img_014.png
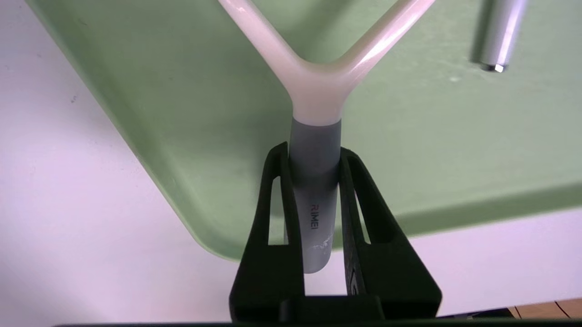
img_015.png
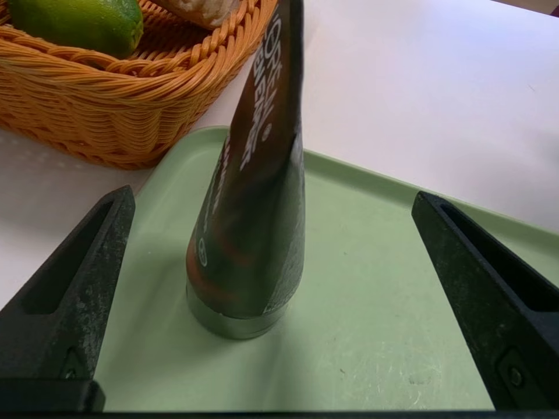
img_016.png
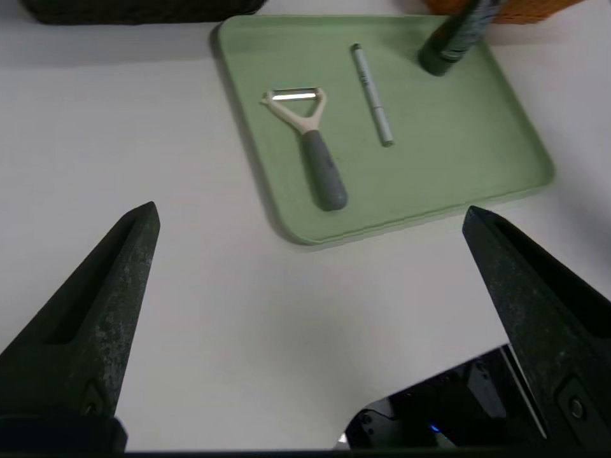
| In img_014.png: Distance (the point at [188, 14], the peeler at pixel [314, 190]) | 9 centimetres. |
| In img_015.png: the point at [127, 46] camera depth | 22 centimetres. |
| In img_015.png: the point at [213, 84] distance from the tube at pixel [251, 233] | 8 centimetres. |
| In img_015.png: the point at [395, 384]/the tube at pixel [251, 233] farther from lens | The point at [395, 384]. |
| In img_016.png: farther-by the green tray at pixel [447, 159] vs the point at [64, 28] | 11 centimetres. |
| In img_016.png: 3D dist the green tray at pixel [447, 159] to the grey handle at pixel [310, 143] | 18 centimetres. |
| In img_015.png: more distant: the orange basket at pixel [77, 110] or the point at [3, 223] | The point at [3, 223]. |
